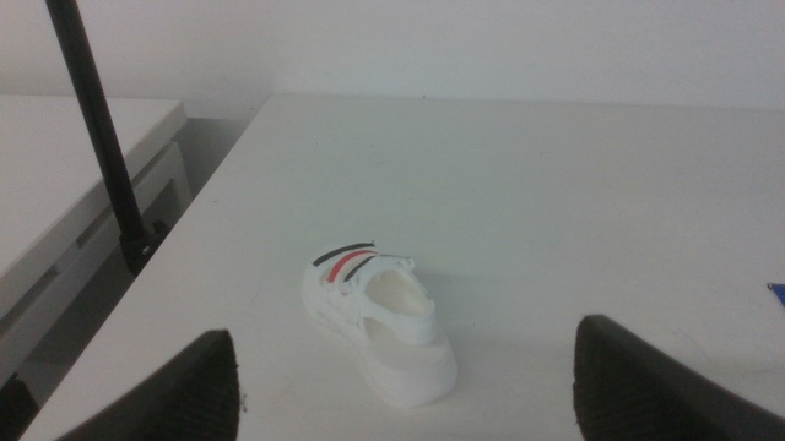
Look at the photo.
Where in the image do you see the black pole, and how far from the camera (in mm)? [98, 135], 448 mm
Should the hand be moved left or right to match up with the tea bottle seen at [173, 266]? Not visible
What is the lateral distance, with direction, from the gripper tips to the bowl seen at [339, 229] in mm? Not in this picture
